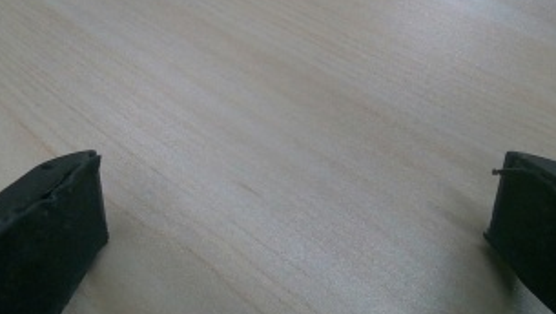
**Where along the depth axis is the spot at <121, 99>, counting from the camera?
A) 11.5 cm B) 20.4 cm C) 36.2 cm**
A

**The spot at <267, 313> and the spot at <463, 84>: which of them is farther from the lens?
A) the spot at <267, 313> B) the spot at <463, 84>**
B

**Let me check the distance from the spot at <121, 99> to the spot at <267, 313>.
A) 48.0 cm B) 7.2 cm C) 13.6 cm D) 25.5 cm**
B

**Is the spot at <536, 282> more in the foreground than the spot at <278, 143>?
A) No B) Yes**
B

